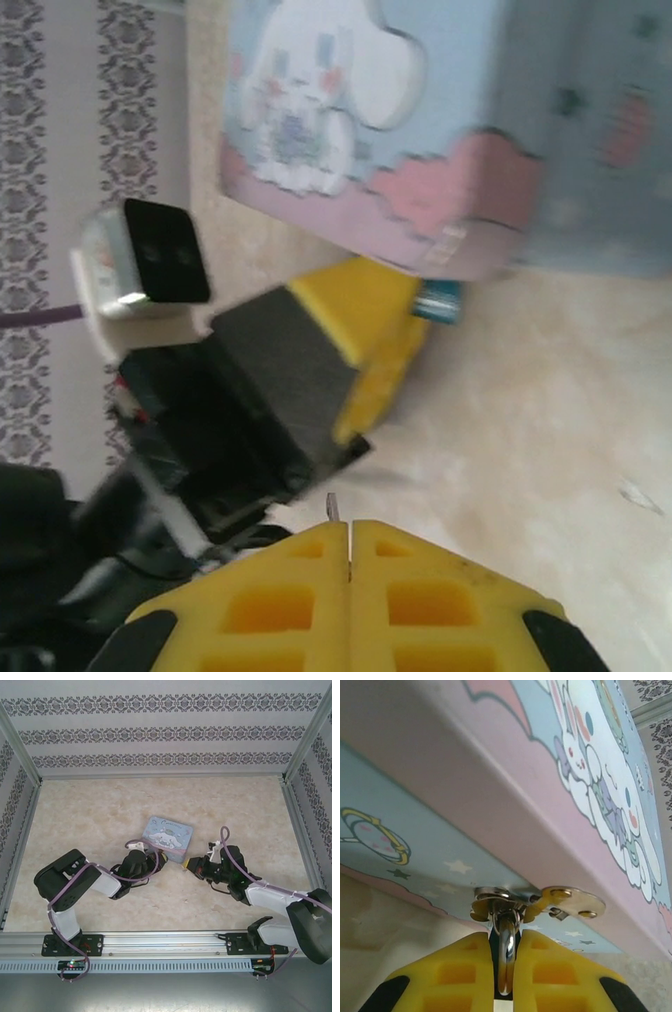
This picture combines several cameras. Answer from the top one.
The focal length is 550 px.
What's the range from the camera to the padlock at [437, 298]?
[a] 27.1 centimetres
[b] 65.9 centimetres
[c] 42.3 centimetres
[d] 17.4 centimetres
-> d
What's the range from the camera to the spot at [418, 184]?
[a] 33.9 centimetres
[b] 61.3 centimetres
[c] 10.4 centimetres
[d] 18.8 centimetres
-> c
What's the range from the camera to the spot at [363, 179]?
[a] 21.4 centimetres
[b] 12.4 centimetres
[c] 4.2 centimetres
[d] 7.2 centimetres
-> b
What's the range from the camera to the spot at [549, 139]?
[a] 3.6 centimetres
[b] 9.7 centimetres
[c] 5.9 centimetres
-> b
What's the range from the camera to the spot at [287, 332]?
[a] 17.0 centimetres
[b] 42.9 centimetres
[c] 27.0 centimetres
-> a
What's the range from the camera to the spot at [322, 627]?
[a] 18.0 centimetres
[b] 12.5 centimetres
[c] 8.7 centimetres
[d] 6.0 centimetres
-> d
